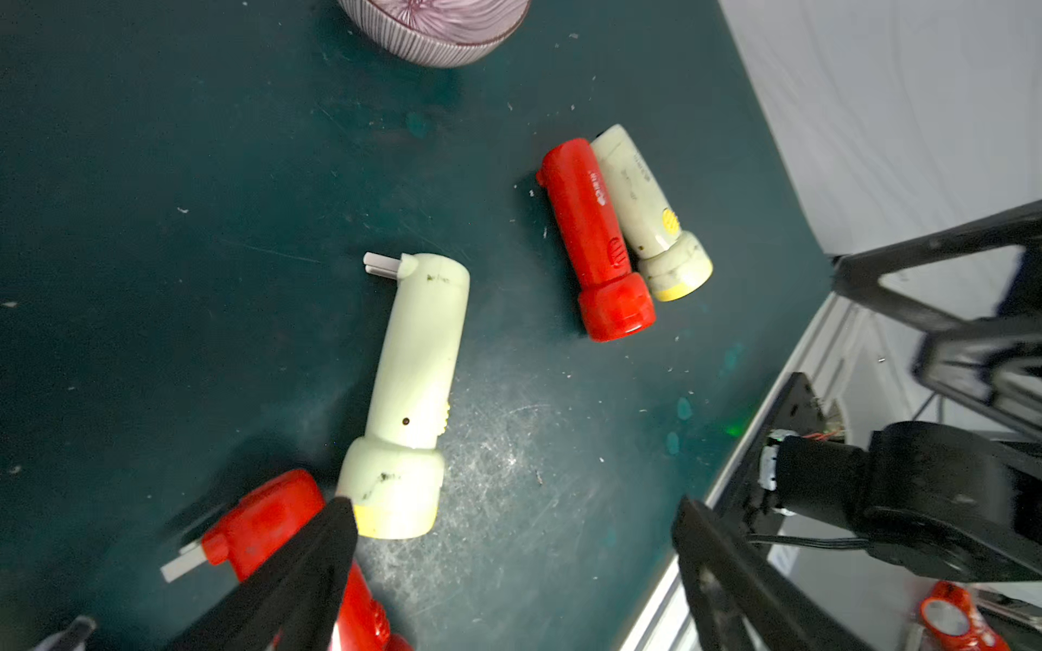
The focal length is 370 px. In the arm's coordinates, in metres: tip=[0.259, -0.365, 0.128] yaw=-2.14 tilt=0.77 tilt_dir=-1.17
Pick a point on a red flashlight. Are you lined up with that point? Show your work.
Red flashlight: at (259, 530)
Spot straight below the gripper: (431, 457)
Error right in the picture ~ -0.064 m
Error up in the picture ~ -0.021 m
Picture right, in the arm's axes = (cos(yaw), sin(yaw)) = (cos(-2.14), sin(-2.14)) = (-0.539, -0.842)
Picture up, in the arm's axes = (-sin(yaw), cos(yaw)) = (0.842, -0.539)
Move = error right * picture right + error up * picture up = -0.064 * (-0.539, -0.842) + (-0.021) * (0.842, -0.539) = (0.017, 0.065) m
New position = tip + move = (0.259, -0.365) + (0.017, 0.065) = (0.276, -0.300) m
Distance to move = sqrt(0.017**2 + 0.065**2) = 0.067 m
Lined up (within 0.02 m)? 0.067 >= 0.02, so no
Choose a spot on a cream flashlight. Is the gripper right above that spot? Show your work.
Cream flashlight: at (417, 366)
Spot straight below the gripper: (431, 457)
Error right in the picture ~ -0.006 m
Error up in the picture ~ 0.038 m
Picture right, in the arm's axes = (cos(yaw), sin(yaw)) = (cos(-2.14), sin(-2.14)) = (-0.539, -0.842)
Picture up, in the arm's axes = (-sin(yaw), cos(yaw)) = (0.842, -0.539)
Move = error right * picture right + error up * picture up = -0.006 * (-0.539, -0.842) + 0.038 * (0.842, -0.539) = (0.035, -0.015) m
New position = tip + move = (0.259, -0.365) + (0.035, -0.015) = (0.294, -0.380) m
Distance to move = sqrt(0.035**2 + (-0.015)**2) = 0.038 m
Lined up (within 0.02 m)? 0.038 >= 0.02, so no
